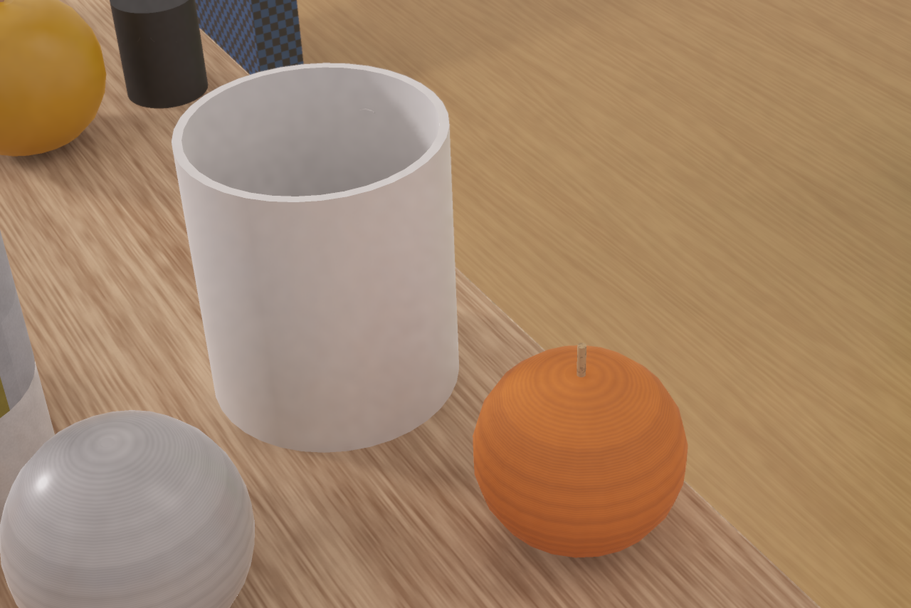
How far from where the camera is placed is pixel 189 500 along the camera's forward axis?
0.360 meters

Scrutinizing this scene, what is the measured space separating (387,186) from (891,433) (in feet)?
3.724

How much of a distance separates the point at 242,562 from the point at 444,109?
0.498 ft

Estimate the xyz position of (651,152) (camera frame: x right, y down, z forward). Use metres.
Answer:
(0.259, -0.201, 1.885)

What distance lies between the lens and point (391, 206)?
41.0 cm

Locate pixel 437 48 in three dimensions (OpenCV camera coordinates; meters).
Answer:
(-0.027, -0.385, 2.148)

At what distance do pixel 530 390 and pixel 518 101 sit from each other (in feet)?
5.394

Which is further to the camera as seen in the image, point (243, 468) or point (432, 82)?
point (432, 82)

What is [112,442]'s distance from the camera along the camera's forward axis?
0.363 m

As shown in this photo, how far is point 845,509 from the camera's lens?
4.429 feet

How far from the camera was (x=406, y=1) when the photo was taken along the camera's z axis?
228.4cm

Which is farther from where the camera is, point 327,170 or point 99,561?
point 327,170

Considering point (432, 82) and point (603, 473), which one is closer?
point (603, 473)

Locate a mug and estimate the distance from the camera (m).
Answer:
(324, 270), 0.414 m

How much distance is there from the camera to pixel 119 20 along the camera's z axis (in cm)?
62.2

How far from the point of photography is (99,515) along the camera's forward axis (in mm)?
351

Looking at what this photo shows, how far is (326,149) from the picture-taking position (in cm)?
48.2
